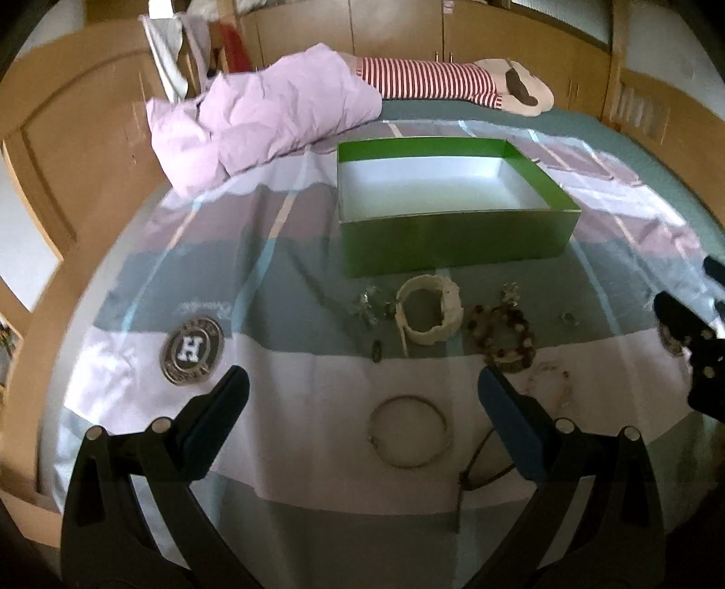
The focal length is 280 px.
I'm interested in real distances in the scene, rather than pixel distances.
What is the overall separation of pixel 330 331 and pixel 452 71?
101.4 cm

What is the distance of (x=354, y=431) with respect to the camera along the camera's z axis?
19.0cm

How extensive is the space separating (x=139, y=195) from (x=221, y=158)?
19.7cm

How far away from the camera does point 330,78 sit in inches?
20.54

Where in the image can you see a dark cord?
[480,457]

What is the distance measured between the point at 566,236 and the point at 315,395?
320mm

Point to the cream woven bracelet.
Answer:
[430, 313]

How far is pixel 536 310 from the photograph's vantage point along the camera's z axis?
0.245 meters

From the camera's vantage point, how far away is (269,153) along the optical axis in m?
0.480

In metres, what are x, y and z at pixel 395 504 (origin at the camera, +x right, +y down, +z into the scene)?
(0.023, 0.152, 0.151)

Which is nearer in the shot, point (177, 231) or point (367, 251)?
point (367, 251)

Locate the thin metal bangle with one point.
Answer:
[410, 432]

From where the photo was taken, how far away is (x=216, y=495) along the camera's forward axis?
5.84 inches

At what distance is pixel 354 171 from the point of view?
0.393 m

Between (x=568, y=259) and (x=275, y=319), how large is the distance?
1.167 ft

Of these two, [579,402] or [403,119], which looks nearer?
[579,402]

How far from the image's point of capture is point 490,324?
0.239 meters

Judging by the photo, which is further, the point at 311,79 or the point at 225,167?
the point at 311,79

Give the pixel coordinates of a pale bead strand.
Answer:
(550, 376)

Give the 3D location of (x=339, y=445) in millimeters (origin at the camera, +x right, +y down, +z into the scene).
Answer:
(-17, 117, 184)

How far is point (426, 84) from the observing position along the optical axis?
0.761 m

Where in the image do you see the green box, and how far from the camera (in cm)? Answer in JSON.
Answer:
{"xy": [453, 245], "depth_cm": 26.3}
